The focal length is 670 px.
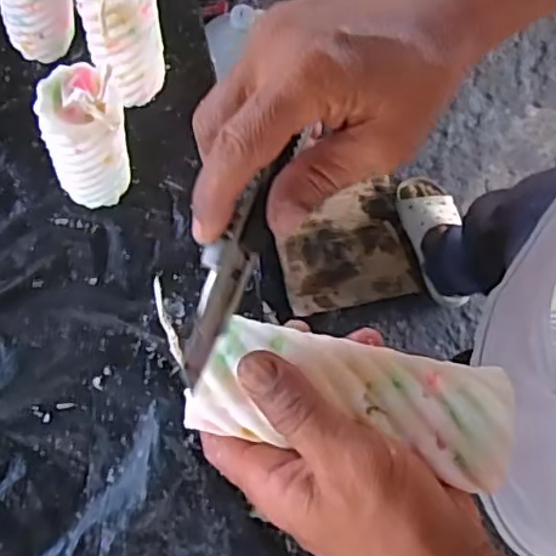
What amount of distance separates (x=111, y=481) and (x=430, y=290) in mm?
896

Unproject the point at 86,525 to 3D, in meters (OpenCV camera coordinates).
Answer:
(-0.136, 0.173, 0.487)

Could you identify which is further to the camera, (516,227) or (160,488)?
(516,227)

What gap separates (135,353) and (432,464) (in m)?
0.268

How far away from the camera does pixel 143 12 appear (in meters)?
0.420

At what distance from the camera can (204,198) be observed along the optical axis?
0.265 m

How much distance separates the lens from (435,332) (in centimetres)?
127.4

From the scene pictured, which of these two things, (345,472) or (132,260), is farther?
(132,260)

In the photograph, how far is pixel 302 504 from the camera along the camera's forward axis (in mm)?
283

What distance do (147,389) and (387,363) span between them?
244mm

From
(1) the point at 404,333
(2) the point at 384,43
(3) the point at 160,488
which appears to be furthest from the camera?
(1) the point at 404,333

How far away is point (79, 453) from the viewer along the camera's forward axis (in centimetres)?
49.9

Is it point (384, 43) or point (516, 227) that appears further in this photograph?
point (516, 227)

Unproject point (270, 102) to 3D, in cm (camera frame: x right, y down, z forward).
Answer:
(-0.3, -6.6, 24.7)

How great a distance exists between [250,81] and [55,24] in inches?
10.71

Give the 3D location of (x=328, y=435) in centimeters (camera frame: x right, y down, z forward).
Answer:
(1.9, 6.0, 27.1)

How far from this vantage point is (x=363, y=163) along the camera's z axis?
275mm

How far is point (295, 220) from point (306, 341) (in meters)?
0.058

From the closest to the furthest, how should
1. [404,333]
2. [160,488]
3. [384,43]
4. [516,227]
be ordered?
[384,43] < [160,488] < [516,227] < [404,333]

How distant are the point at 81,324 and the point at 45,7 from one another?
0.229m

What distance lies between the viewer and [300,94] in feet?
0.806

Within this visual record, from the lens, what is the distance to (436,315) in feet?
4.195

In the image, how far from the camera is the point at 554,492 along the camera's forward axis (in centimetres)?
46.5
